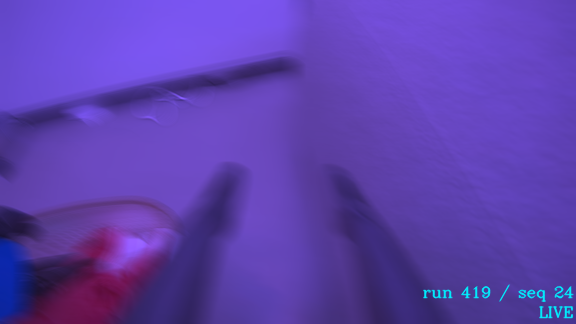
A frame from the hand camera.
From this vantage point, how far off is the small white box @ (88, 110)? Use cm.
Approximately 67.5 centimeters
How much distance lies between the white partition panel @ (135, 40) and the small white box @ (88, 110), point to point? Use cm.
Approximately 30.9 centimeters
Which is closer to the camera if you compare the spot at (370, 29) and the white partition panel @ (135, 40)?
The spot at (370, 29)
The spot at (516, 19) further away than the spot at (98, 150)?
Nope
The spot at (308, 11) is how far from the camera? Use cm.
Approximately 28.0 centimeters
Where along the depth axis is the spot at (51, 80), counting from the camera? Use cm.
Approximately 57.6 centimeters
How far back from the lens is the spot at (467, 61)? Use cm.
Approximately 11.9 centimeters
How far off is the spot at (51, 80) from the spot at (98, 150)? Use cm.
Approximately 23.3 centimeters
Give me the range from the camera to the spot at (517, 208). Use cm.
Approximately 8.1 centimeters
